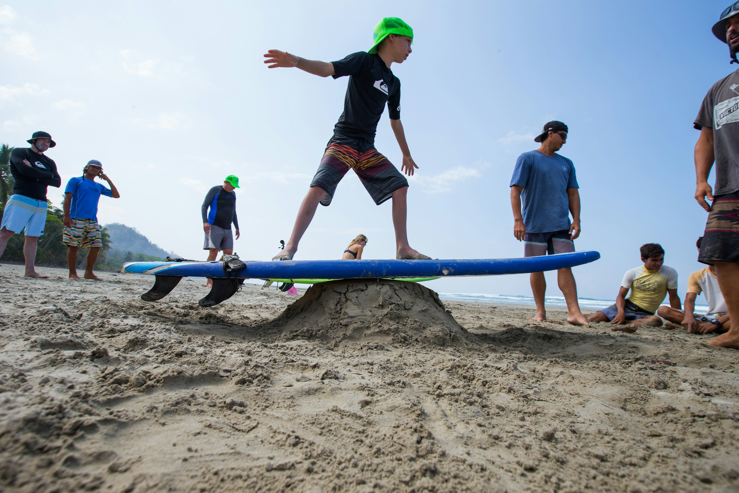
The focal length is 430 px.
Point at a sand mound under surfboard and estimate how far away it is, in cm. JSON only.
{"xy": [371, 315], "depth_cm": 214.2}
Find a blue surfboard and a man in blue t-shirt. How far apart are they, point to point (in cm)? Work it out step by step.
Blue surfboard: at (340, 269), depth ≈ 221.9 cm
Man in blue t-shirt: at (547, 214), depth ≈ 334.7 cm
Gap across the image ≈ 160.1 cm
Depth gap = 334.7 - 221.9 = 112.8 cm
Straight-line distance = sqrt(gap across the image^2 + depth gap^2) = sqrt(160.1^2 + 112.8^2) = 195.8 cm
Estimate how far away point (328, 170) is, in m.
2.586
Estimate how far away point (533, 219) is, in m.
3.405
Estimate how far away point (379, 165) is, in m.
2.732
